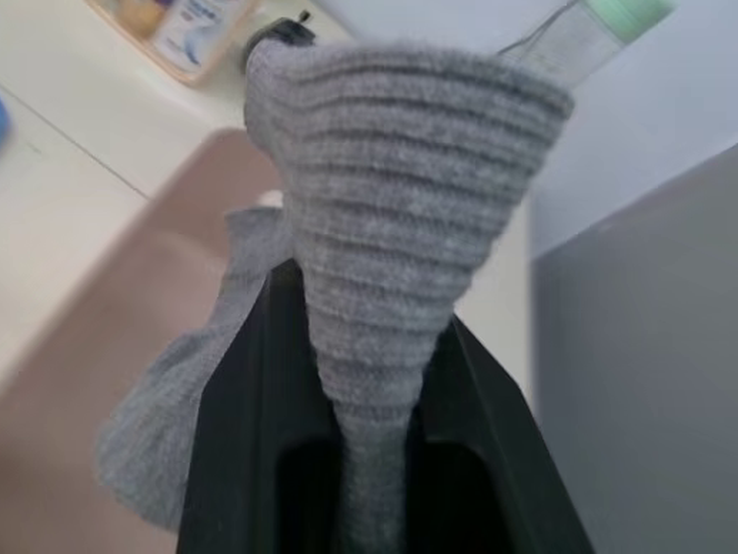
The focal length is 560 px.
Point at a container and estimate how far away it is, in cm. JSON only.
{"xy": [621, 4], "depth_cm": 44.5}
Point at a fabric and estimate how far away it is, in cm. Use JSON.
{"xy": [404, 147], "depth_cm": 5.6}
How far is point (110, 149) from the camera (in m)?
0.352
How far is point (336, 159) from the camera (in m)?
0.061
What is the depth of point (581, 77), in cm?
49.8
